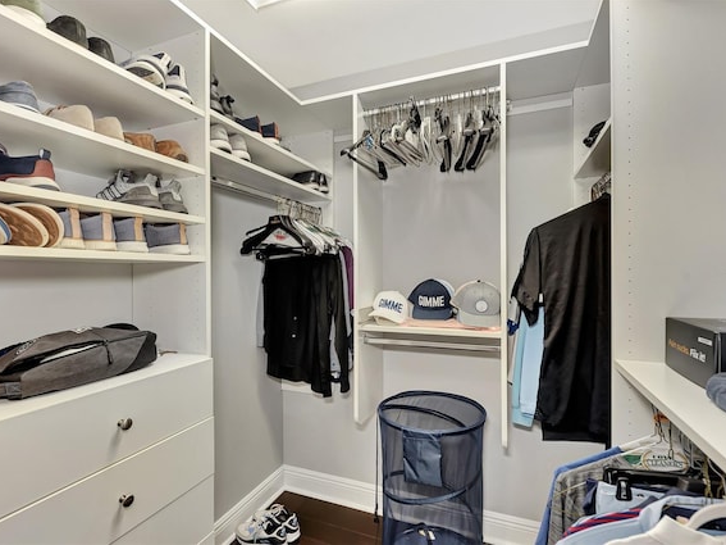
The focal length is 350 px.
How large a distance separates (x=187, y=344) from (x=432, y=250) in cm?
134

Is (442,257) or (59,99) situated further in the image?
(442,257)

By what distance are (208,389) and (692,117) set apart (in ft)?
5.67

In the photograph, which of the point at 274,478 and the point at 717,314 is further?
the point at 274,478

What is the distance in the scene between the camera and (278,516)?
191cm

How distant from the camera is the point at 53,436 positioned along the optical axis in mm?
850

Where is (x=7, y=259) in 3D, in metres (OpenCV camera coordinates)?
(-1.07, -0.04, 1.06)

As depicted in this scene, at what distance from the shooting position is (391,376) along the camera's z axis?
212 centimetres

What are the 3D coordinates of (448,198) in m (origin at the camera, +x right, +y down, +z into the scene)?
(0.49, -0.42, 2.01)

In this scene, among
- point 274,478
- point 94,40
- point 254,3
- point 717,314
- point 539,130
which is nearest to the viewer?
point 717,314

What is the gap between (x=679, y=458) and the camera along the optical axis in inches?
34.9

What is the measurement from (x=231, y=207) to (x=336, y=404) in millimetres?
1366

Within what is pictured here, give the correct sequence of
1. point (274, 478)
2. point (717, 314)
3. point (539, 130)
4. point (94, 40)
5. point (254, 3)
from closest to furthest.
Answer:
point (717, 314) < point (94, 40) < point (254, 3) < point (539, 130) < point (274, 478)

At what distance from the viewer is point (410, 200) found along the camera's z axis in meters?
2.07

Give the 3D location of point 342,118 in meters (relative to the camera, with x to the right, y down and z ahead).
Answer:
(-0.12, -0.89, 2.04)

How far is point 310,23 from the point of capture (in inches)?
66.0

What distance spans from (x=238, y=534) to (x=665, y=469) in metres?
1.88

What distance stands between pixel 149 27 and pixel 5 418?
1.35 m

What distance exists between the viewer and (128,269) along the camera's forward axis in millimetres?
1466

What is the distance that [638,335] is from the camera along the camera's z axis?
97 centimetres

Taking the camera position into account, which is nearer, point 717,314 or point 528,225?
point 717,314

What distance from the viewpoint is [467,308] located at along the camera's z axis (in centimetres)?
170

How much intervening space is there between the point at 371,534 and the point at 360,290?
1.32 meters
